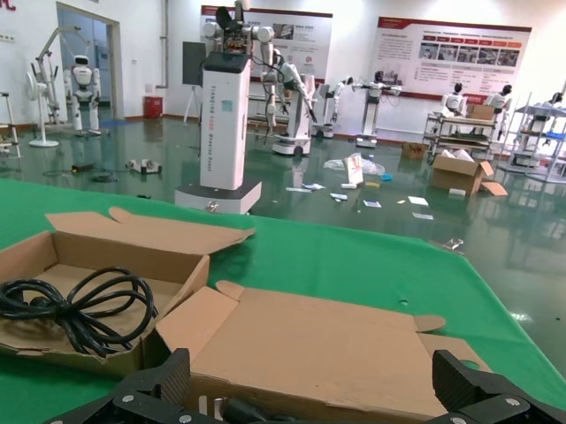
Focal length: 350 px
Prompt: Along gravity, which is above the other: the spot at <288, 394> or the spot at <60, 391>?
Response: The spot at <288, 394>.

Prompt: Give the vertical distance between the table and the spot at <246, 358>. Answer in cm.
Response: 4.1 centimeters.

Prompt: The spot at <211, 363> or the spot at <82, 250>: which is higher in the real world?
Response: The spot at <211, 363>.

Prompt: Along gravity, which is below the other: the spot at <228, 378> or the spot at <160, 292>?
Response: The spot at <160, 292>.

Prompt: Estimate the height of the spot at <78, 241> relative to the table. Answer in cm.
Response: 4.0 centimeters.

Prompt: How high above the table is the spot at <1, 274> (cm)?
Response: 2.8 centimeters.

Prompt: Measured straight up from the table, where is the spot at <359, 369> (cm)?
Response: 3.1 centimeters.

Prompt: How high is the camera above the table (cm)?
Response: 27.9 centimeters.

